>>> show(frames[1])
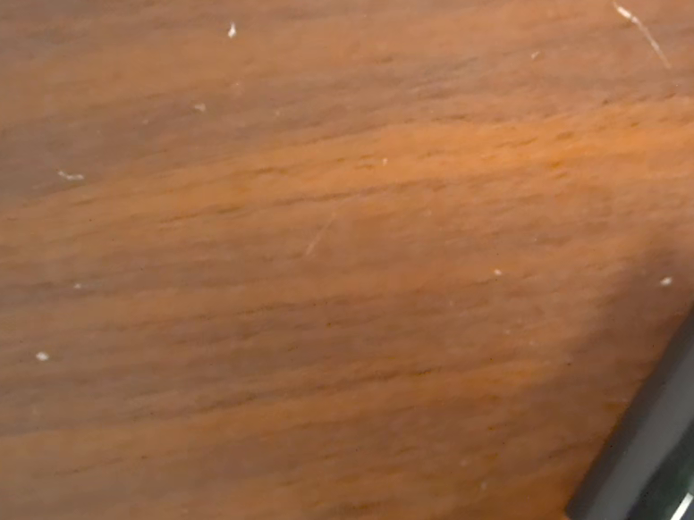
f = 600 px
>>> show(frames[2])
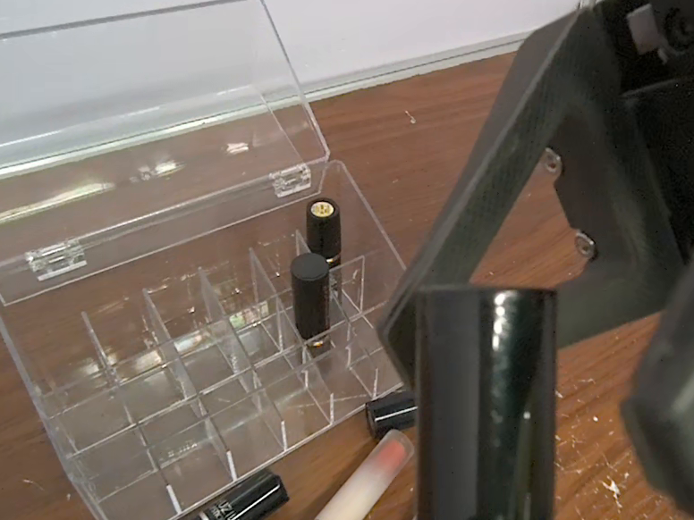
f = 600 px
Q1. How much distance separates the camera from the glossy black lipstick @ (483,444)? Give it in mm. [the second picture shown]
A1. ~70 mm

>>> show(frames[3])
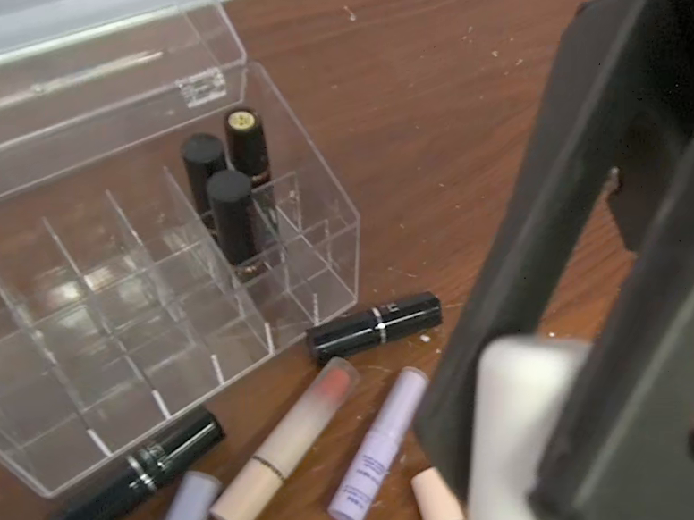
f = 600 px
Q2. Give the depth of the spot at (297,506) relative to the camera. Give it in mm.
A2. ~302 mm

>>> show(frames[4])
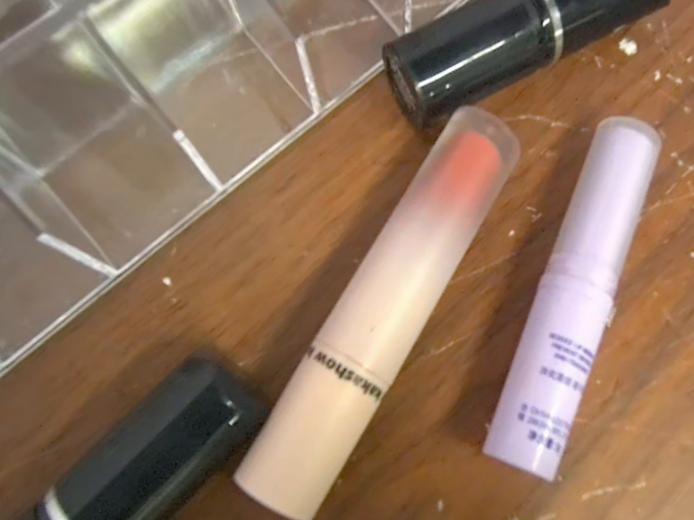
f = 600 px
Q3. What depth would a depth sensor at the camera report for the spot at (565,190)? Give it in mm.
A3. ~152 mm

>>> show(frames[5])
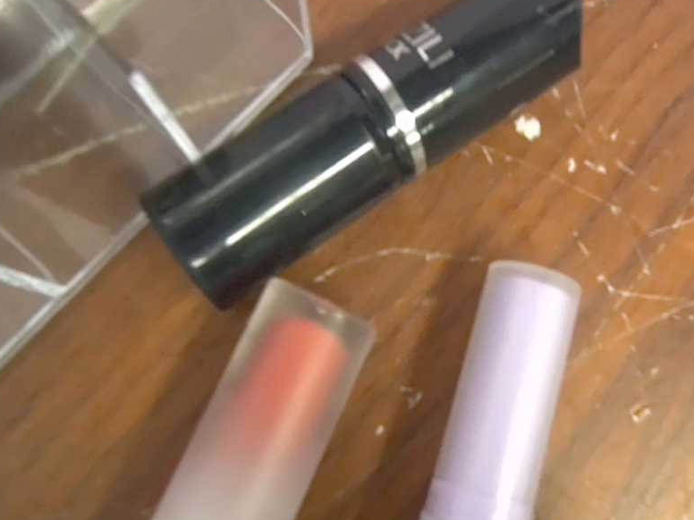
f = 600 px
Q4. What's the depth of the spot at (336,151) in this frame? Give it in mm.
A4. ~98 mm

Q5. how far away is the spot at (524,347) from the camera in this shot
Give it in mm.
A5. ~94 mm

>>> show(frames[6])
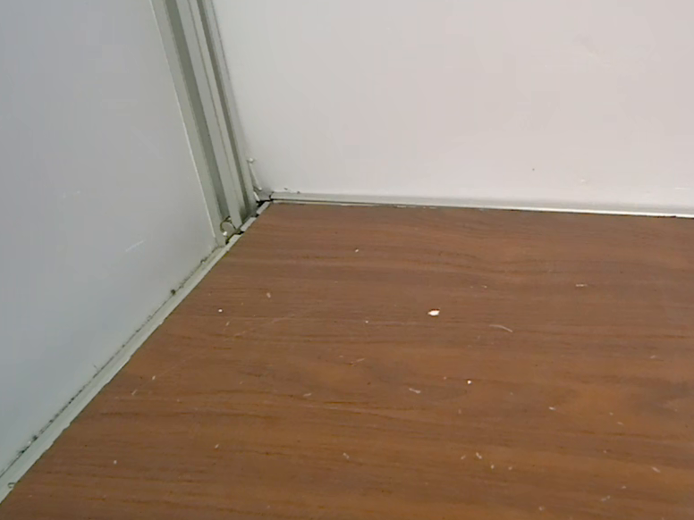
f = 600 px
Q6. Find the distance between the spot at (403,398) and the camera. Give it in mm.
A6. ~309 mm

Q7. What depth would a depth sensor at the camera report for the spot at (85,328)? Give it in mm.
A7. ~408 mm

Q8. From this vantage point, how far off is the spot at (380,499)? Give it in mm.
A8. ~260 mm

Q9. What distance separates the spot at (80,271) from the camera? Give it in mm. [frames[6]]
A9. ~407 mm

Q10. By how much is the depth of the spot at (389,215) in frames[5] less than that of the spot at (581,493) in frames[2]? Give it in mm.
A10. 212 mm

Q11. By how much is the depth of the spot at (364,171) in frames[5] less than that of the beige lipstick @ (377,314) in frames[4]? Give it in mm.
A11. 32 mm

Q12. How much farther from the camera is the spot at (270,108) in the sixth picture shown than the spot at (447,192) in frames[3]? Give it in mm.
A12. 113 mm

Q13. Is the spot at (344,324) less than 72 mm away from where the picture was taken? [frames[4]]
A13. nope

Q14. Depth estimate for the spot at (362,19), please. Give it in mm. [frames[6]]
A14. ~476 mm

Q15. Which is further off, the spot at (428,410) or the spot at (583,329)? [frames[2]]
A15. the spot at (583,329)

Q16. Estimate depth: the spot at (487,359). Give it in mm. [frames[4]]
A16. ~144 mm

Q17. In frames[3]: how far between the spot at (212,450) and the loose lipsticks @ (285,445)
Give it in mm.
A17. ~41 mm

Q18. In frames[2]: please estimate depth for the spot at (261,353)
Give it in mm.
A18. ~386 mm

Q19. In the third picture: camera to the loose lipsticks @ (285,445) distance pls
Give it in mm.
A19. ~303 mm

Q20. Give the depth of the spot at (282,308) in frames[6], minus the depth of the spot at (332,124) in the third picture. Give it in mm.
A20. -63 mm

